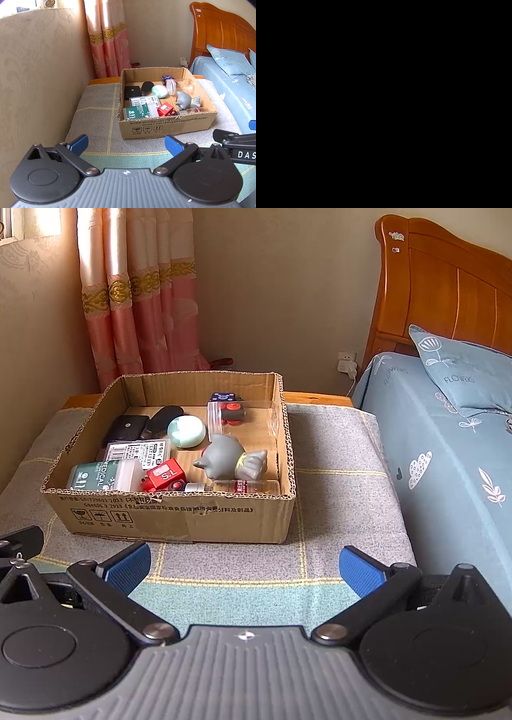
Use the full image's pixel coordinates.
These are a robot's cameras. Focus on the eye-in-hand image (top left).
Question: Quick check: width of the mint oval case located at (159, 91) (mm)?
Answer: Somewhere near 54 mm.

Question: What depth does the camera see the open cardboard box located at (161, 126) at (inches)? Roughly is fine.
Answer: Estimated at 10 in.

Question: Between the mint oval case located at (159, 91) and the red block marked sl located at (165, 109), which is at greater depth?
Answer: The mint oval case is further.

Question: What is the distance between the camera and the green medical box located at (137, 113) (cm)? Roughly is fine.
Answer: 29 cm, roughly.

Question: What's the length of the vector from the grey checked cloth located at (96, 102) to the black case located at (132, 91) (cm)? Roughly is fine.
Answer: Just about 13 cm.

